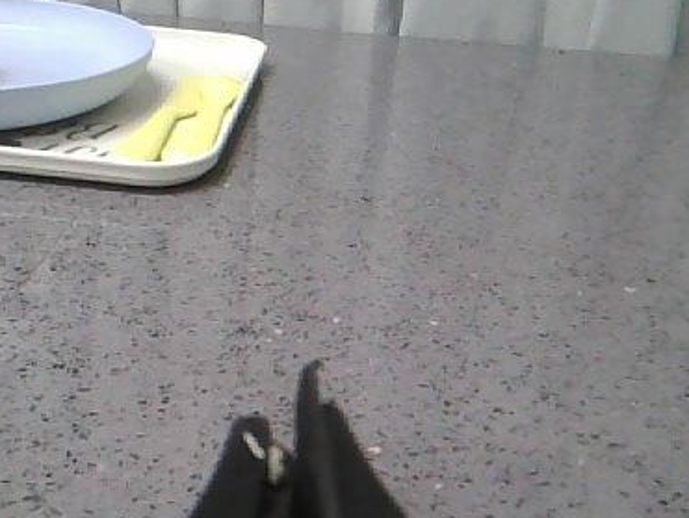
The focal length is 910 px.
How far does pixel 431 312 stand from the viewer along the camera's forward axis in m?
0.335

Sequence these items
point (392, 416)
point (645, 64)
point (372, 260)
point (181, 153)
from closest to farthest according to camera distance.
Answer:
point (392, 416) → point (372, 260) → point (181, 153) → point (645, 64)

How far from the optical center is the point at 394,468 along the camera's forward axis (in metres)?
0.254

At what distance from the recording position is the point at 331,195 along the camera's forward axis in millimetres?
425

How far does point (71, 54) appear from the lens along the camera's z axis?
0.591m

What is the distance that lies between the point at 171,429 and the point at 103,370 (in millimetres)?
37

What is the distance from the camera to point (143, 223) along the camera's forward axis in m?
0.378

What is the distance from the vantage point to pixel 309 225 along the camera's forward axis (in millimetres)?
393

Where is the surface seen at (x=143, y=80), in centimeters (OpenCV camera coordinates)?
(-12.5, -11.1, 55.9)

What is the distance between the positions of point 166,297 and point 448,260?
11.7 cm

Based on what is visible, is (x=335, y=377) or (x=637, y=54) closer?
(x=335, y=377)

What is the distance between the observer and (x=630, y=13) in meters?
0.721

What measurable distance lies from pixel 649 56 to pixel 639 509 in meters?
0.559

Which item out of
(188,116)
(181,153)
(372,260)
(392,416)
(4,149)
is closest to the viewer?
(392,416)

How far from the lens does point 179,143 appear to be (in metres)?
0.445

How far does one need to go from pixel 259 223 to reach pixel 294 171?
0.066 meters

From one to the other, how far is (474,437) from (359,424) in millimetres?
33

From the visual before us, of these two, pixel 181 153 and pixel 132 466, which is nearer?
pixel 132 466

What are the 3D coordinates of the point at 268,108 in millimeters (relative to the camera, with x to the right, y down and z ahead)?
(-45, -90, 539)

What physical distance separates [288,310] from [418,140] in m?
0.210

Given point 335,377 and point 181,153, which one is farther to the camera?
point 181,153

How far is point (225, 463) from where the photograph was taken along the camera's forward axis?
0.098 metres

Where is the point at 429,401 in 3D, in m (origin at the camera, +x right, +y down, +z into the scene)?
(0.026, 0.044, 0.285)
